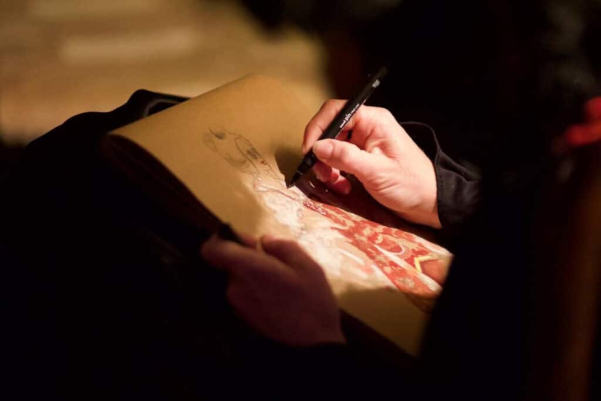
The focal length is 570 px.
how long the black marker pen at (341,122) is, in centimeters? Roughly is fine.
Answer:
Approx. 13 centimeters.
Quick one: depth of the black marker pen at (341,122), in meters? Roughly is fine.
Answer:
Approx. 0.48 meters.
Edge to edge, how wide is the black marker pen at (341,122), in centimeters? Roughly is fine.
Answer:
Approx. 1 centimeter.
